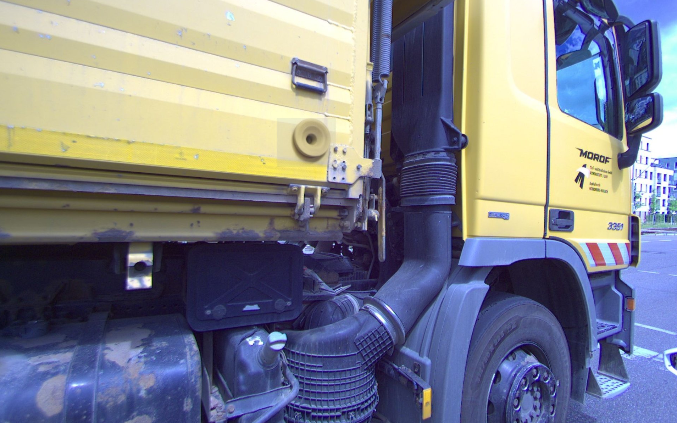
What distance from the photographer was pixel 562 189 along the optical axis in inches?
77.5

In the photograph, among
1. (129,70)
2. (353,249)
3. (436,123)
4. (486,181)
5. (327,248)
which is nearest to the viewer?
(129,70)

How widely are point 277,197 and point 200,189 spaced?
0.86 feet

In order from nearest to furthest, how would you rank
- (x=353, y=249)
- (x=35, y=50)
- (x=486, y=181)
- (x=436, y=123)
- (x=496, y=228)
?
(x=35, y=50) < (x=486, y=181) < (x=496, y=228) < (x=436, y=123) < (x=353, y=249)

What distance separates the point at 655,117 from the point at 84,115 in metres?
2.86

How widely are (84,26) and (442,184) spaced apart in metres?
1.50

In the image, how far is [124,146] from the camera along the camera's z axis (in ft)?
3.84

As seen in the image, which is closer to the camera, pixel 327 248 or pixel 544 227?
pixel 544 227

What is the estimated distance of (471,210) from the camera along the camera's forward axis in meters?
1.64

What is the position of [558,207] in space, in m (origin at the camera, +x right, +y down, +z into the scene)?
(1.22, -0.02, 1.93)

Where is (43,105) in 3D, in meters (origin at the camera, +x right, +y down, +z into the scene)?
(-0.85, -0.29, 1.02)

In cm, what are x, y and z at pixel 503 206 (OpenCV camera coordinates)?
(75, -2, 157)

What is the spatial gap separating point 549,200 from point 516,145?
470 millimetres

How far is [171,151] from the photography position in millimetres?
1267

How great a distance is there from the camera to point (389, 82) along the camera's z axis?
1130mm

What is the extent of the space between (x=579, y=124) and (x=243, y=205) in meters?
2.05

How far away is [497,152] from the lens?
1642mm

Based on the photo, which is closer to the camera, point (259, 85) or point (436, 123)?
point (259, 85)

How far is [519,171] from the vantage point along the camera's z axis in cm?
158

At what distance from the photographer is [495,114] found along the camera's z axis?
4.76 feet

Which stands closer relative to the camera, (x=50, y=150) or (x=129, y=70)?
(x=50, y=150)

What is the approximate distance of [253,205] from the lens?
3.68 feet

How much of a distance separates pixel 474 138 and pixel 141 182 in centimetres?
137
